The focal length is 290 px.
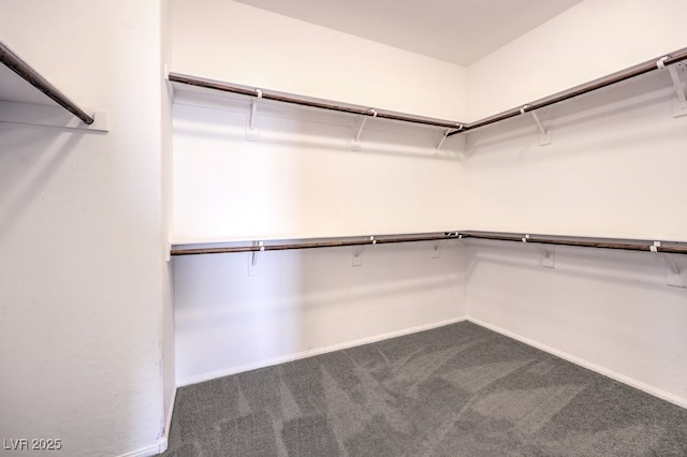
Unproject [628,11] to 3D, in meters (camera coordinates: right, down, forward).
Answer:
(1.80, -1.37, 1.85)

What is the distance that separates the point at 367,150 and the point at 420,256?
1.11 m

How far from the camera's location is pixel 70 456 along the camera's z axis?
127 cm

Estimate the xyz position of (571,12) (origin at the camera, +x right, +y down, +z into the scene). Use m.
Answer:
(1.64, -1.55, 2.10)

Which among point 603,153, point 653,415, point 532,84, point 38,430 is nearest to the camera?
point 38,430

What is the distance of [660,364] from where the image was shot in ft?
5.83

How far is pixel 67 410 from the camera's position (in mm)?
1247

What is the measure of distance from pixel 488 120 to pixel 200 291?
2536mm

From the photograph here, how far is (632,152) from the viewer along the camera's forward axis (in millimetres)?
1871

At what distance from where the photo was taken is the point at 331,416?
63.1 inches

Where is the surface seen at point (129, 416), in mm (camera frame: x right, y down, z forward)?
(-985, 867, 1346)

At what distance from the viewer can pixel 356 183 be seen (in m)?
2.46

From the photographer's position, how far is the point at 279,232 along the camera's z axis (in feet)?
7.14

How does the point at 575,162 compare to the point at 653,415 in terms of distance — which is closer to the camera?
the point at 653,415

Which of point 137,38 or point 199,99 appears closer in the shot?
point 137,38

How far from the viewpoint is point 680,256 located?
1710 mm

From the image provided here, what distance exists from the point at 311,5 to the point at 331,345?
2545mm

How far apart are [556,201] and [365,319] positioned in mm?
1788

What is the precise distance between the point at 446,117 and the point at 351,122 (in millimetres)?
1072

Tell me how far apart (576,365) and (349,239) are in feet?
6.20

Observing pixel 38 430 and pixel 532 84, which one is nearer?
pixel 38 430

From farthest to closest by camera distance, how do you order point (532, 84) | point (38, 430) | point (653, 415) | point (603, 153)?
point (532, 84), point (603, 153), point (653, 415), point (38, 430)

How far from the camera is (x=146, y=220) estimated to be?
1344 mm
